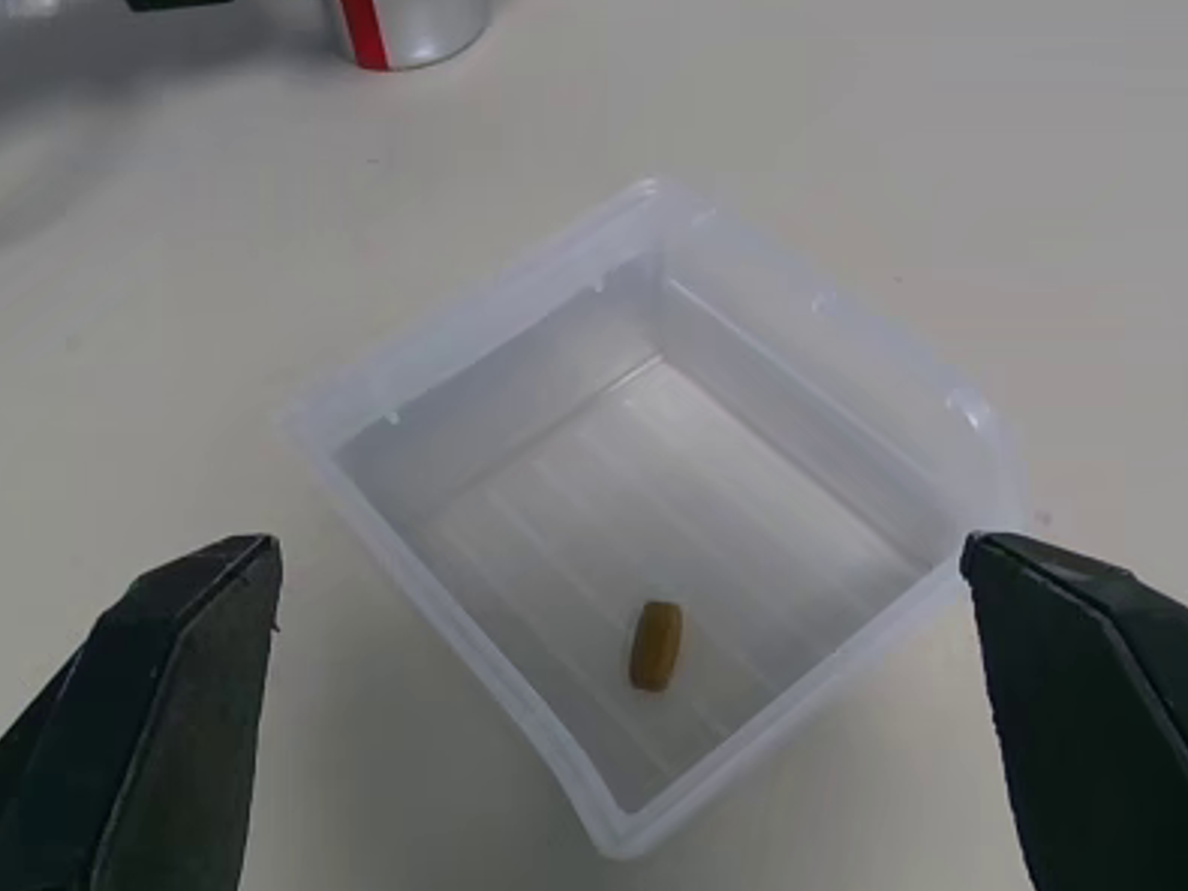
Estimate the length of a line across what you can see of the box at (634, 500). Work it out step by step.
Physical size ≈ 13.4 cm
Endpoints: (448, 645), (875, 316)
Size in pixels = sqrt((875 - 448)^2 + (645 - 316)^2) = 539 px
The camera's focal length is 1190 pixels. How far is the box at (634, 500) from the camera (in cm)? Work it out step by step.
Depth = focal length * physical size / size in pixels = 1190 * 13.4 / 539 = 29.6 cm
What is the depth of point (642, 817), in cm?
23.5
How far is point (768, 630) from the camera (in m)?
0.257
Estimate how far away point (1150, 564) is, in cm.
25.8
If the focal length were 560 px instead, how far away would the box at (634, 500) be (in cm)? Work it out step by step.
Depth = focal length * physical size / size in pixels = 560 * 13.4 / 539 = 13.9 cm
